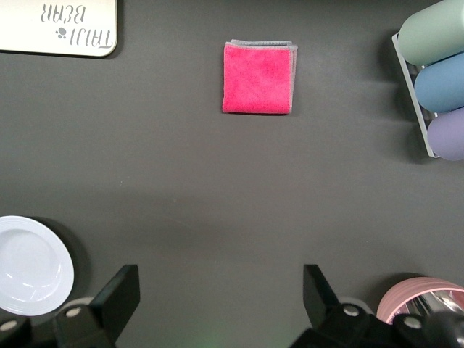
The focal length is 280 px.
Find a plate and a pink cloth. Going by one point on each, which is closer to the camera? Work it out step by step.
Plate: pixel (36, 262), depth ≈ 58.6 cm
Pink cloth: pixel (258, 68), depth ≈ 47.7 cm
Comparison: 47.7 < 58.6
Answer: pink cloth
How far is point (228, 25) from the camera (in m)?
0.481
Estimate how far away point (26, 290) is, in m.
0.592
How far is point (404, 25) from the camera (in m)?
0.408
